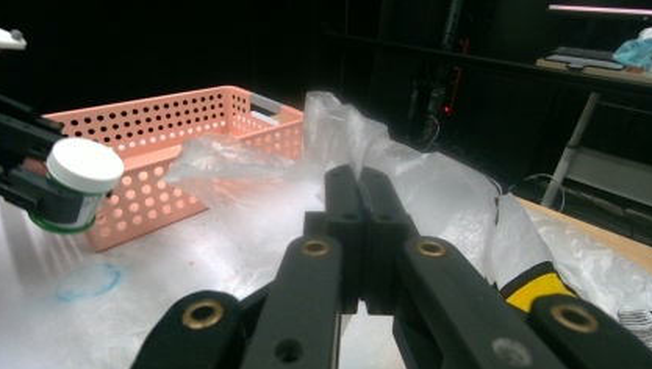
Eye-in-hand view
- Of the surface at (141, 214) and the surface at (50, 121), which is a longer way from the camera?
- The surface at (141, 214).
- Quick one: depth of the surface at (336, 42) (m)?
- About 1.32 meters.
- For this photo, is the surface at (28, 225) or the surface at (447, 124) closer to the camera?
- The surface at (28, 225).
- Is the surface at (440, 88) located more distant from the camera compared to the surface at (533, 105)? Answer yes or no.
- Yes.
- What's the as-the-crow-flies distance from the surface at (28, 225) to the surface at (141, 214) (m)?
- About 0.13 meters.
- Say how far the surface at (440, 88) is from the surface at (447, 124). (in m)
- About 0.21 meters.
